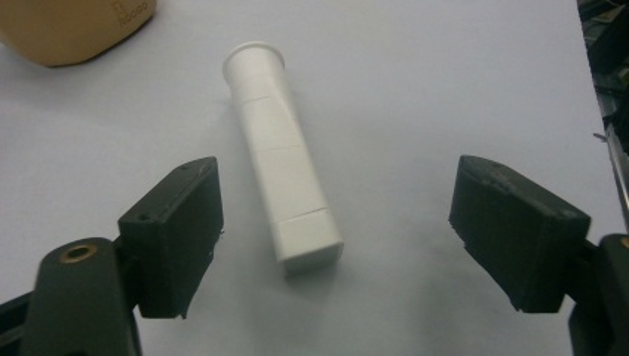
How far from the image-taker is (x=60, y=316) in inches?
1.86

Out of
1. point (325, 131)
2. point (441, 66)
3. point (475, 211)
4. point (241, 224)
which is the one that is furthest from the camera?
point (441, 66)

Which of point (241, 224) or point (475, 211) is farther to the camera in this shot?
point (241, 224)

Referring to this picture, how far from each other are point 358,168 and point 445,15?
11.8 cm

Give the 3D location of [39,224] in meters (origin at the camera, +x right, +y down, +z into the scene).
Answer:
(-0.101, 0.017, 0.117)

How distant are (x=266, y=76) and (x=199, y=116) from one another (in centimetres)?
4.2

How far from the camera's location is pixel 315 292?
4.09 inches

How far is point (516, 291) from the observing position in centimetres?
7.2

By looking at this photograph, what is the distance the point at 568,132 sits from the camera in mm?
138

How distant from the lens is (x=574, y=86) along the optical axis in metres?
0.15

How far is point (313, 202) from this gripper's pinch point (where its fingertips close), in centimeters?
1.5

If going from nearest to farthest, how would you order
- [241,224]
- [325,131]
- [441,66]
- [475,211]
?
1. [475,211]
2. [241,224]
3. [325,131]
4. [441,66]

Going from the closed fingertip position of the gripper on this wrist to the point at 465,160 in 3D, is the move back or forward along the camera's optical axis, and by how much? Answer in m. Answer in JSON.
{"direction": "back", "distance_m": 0.023}

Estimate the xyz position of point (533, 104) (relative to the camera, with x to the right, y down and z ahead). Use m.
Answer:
(0.100, -0.033, 0.146)

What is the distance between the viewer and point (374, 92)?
0.15 m

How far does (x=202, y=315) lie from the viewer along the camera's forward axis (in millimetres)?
101

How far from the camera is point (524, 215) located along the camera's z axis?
69 mm

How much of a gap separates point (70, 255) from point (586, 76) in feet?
0.69

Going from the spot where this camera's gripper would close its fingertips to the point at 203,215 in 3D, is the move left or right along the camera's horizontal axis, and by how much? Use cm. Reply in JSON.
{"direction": "left", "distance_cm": 3.7}

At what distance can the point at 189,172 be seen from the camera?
0.08m

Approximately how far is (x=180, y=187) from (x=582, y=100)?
0.17 meters

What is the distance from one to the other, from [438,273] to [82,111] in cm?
16.5

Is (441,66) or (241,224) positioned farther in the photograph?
(441,66)

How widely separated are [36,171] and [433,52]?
189 millimetres

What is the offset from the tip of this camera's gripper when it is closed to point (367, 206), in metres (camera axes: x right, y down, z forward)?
(0.011, 0.004, 0.008)

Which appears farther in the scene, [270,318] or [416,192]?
[416,192]

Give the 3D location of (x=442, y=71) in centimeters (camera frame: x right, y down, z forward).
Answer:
(6.3, -5.2, 15.8)
